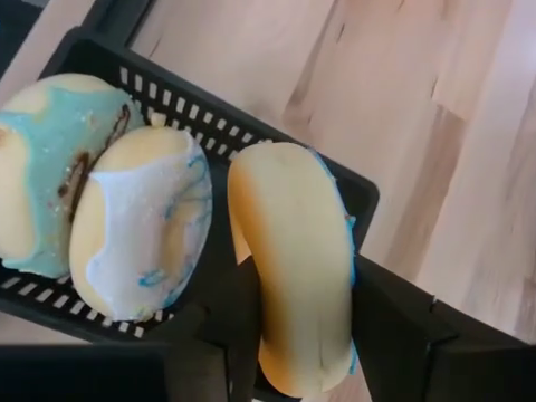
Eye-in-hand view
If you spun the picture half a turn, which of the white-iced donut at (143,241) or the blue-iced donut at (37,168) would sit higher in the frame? the white-iced donut
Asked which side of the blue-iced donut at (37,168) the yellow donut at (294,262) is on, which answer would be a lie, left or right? left
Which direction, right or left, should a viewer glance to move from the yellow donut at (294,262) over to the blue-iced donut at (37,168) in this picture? left
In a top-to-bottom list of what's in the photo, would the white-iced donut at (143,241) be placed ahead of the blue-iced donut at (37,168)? no
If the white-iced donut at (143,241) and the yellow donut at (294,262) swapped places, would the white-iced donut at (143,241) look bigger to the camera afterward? yes
